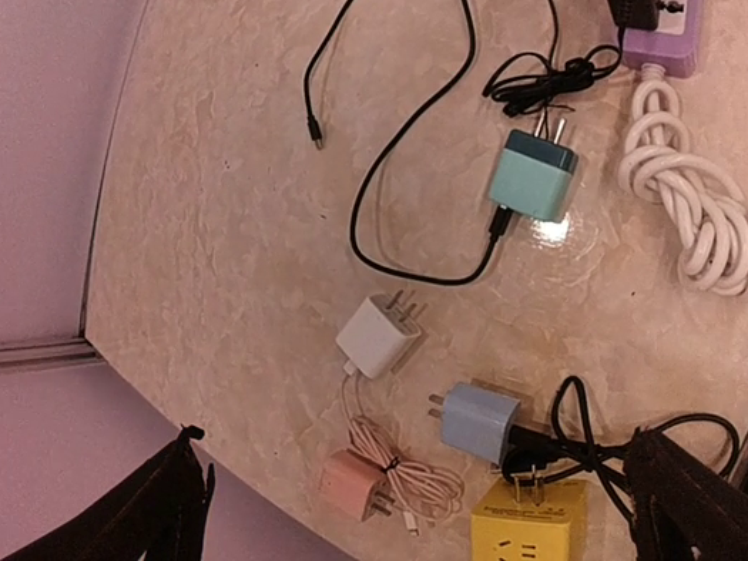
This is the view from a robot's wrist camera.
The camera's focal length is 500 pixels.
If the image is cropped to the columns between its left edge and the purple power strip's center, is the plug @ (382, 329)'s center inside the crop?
yes

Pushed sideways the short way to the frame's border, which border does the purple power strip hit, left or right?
right

